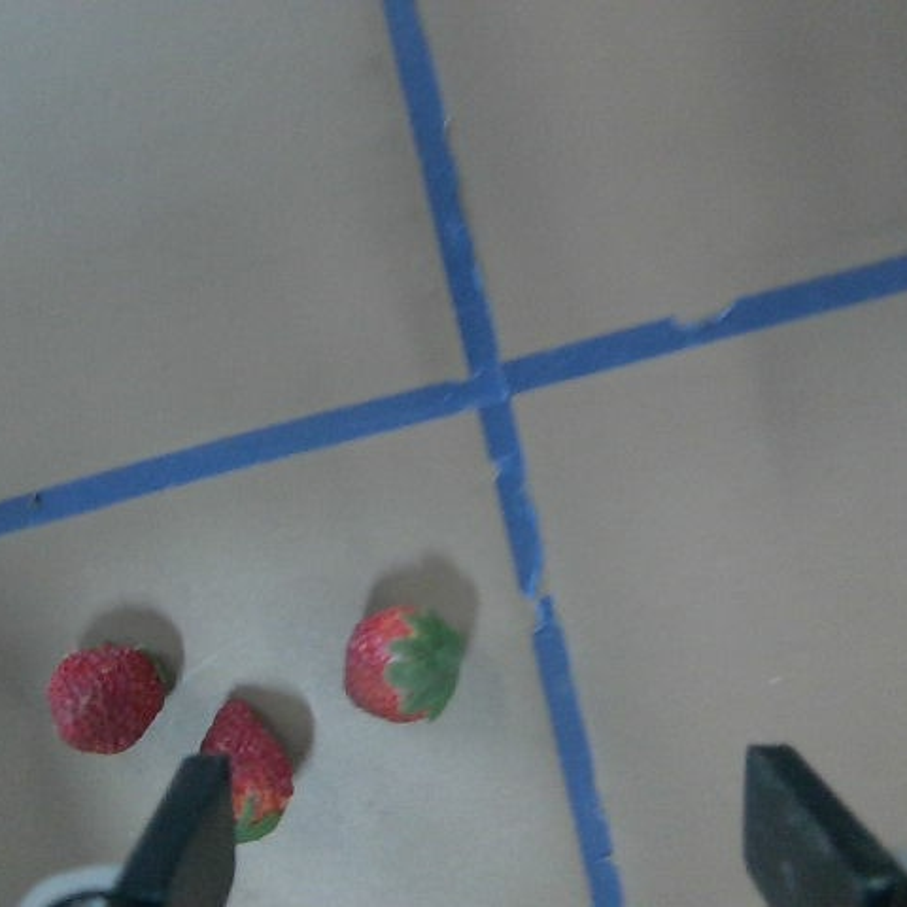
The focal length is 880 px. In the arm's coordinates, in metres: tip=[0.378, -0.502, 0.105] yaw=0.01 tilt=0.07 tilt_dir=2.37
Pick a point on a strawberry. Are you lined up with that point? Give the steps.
Strawberry: at (403, 652)
Spot straight below the gripper: (478, 633)
Offset right in the image: about -0.020 m
Offset up in the image: about 0.002 m
Image right, in the arm's axes = (cos(yaw), sin(yaw)) = (cos(0.01), sin(0.01)) = (1.000, 0.010)
Image up, in the arm's axes = (-sin(yaw), cos(yaw)) = (-0.010, 1.000)
Move = offset right * image right + offset up * image up = -0.020 * (1.000, 0.010) + 0.002 * (-0.010, 1.000) = (-0.020, 0.002) m
Goal = tip + move = (0.378, -0.502) + (-0.020, 0.002) = (0.358, -0.500) m
Length of the move = sqrt((-0.020)^2 + 0.002^2) = 0.02010 m
Lined up (within 0.02 m)? 0.02010 >= 0.02, so no
